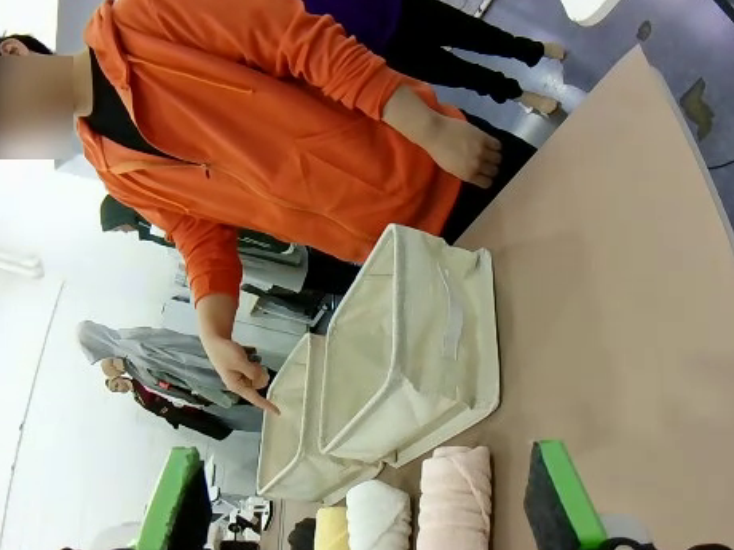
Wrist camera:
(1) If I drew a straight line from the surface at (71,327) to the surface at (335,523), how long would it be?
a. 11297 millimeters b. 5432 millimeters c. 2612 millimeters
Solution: b. 5432 millimeters
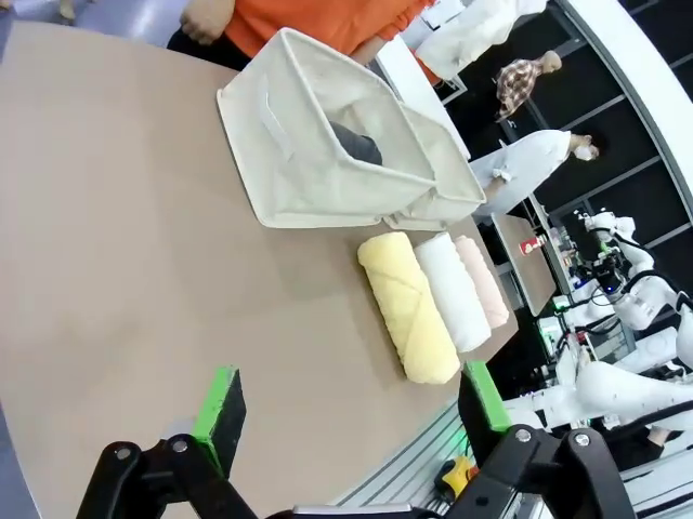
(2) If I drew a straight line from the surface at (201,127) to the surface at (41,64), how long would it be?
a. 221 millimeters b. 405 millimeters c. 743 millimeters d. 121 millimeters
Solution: a. 221 millimeters
